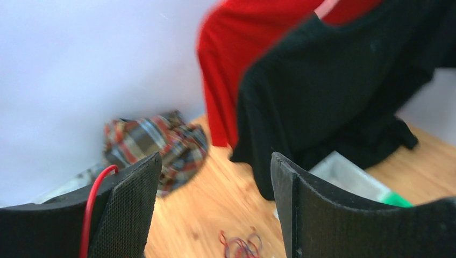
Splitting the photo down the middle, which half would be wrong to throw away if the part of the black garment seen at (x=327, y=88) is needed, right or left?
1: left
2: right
2
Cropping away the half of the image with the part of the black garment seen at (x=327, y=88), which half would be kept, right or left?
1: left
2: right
1
